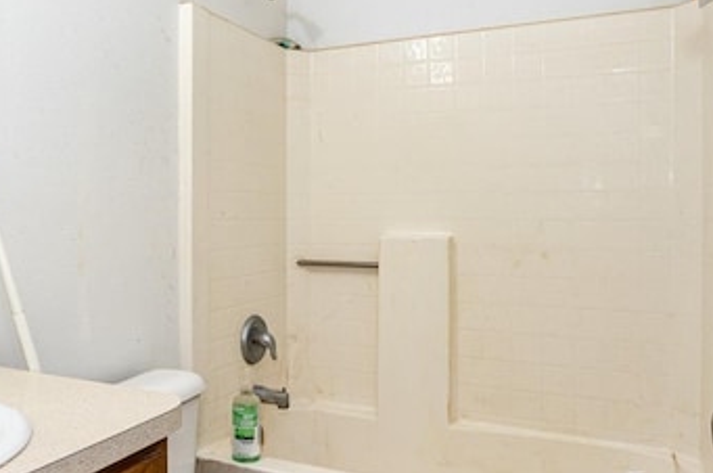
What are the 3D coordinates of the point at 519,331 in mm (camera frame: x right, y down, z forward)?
(554, 328, 2336)

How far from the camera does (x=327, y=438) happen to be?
2461mm

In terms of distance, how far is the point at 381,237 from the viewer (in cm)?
245

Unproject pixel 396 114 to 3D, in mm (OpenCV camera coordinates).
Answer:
(140, -462, 2448)

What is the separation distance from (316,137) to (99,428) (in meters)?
1.77

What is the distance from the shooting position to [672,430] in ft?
7.19

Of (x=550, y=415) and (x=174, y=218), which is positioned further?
(x=550, y=415)

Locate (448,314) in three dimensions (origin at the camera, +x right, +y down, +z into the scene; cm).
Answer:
(31, 28, 235)

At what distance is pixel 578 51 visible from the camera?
224cm

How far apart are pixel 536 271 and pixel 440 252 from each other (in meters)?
0.33

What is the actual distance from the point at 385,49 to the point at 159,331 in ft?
4.41

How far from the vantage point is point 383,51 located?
2.45m

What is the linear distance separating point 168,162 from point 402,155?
36.5 inches

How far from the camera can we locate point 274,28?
8.20 ft

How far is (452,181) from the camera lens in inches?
94.1

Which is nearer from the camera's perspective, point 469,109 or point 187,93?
point 187,93

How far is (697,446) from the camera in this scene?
2.14 meters

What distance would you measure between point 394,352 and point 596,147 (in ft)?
3.23

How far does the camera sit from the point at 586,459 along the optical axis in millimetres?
2235

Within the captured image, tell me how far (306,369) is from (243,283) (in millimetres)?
530
